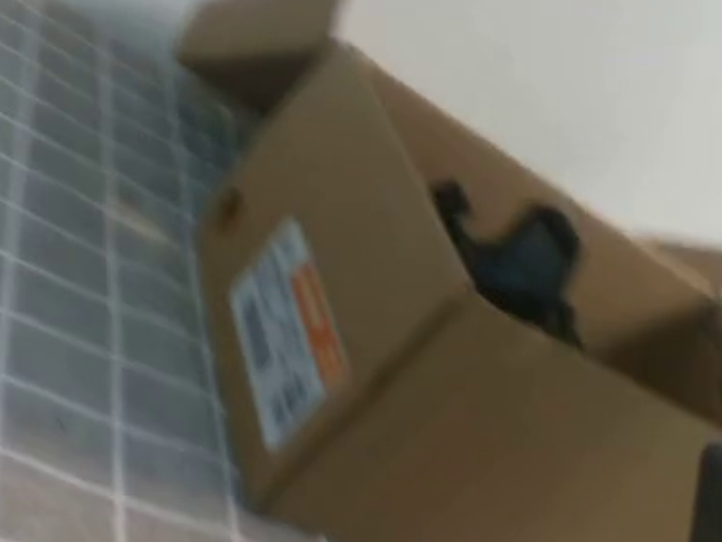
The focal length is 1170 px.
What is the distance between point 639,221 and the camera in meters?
0.90

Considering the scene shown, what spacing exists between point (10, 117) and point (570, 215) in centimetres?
29.6

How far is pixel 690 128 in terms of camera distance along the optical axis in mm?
851

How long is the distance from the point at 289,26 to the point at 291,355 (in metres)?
0.19

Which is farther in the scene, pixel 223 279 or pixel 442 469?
pixel 223 279

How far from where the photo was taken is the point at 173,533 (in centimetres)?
41.1

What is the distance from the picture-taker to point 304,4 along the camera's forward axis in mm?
583

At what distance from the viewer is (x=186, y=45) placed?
25.62 inches

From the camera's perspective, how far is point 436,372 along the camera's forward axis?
41.7 cm

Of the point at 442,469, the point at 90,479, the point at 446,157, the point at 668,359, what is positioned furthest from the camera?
the point at 668,359

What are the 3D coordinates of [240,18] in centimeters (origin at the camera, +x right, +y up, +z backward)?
(-6.3, 13.3, -62.2)

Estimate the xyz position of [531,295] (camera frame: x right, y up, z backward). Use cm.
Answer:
(8.3, -1.2, -57.3)

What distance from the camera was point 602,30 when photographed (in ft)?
2.59

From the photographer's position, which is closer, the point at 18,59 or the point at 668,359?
the point at 18,59

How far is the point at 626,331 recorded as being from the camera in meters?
0.71

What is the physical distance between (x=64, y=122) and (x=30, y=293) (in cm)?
16.5

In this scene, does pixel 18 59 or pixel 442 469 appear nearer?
pixel 442 469

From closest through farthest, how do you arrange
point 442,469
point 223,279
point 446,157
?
1. point 442,469
2. point 223,279
3. point 446,157

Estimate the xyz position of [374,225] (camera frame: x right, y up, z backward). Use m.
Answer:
(0.005, 0.018, -0.456)

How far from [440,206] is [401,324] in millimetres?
172

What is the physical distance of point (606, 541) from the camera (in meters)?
0.50

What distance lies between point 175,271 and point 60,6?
25.2 cm

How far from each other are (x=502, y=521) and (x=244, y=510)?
0.359 ft
